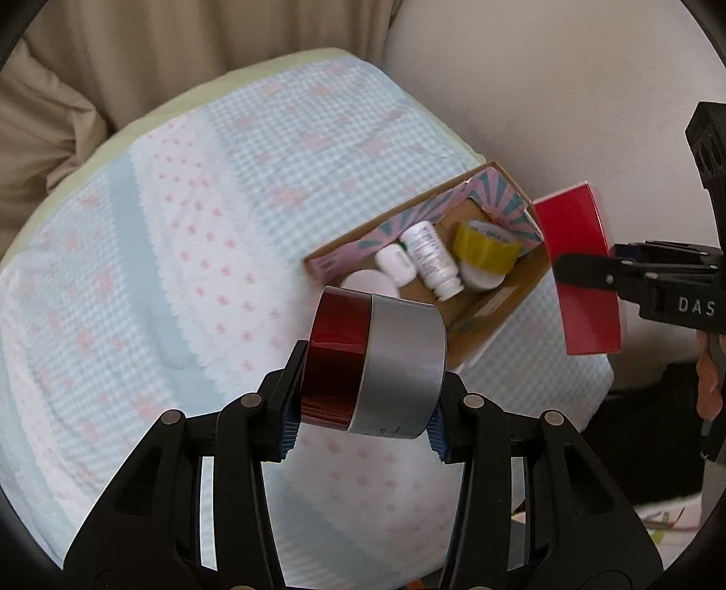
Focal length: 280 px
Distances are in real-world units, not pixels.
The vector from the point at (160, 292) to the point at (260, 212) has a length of 19.8 centimeters.
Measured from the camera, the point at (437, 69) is 57.1 centimeters away.
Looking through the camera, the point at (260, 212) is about 39.8 centimeters away.
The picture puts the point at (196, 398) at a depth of 31.3 centimeters.
